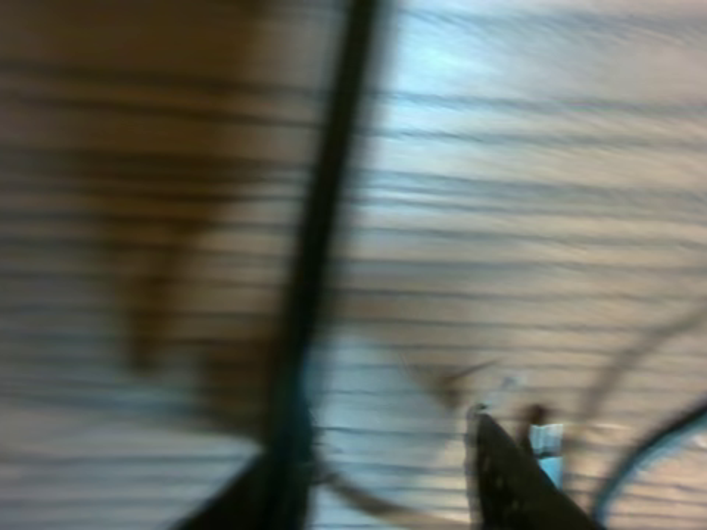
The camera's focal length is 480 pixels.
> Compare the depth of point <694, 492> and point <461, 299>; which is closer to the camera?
Point <461, 299>
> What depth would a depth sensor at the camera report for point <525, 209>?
8.7 cm
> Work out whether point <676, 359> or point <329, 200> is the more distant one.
Point <676, 359>
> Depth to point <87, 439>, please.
9.0 cm
